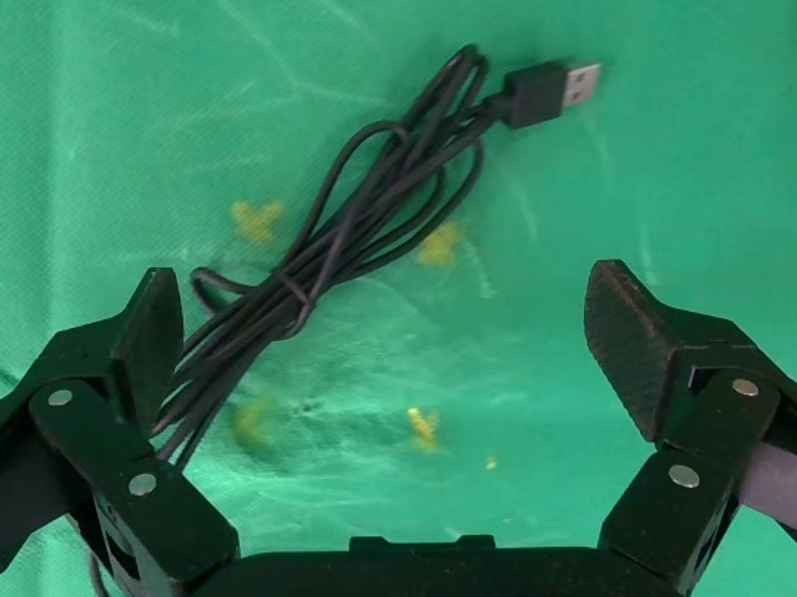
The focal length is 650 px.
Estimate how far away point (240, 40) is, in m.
0.176
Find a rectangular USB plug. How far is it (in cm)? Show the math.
Position in the image: (552, 87)
Endpoints: (543, 64), (558, 116)
Apparent span = sqrt((558 - 543)^2 + (116 - 64)^2) = 54 px
Real span: about 1.6 cm
Distance = focal length * real span / apparent span = 650 * 1.6 / 54 = 19.3 cm
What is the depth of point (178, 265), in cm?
18.3
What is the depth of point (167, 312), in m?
0.137
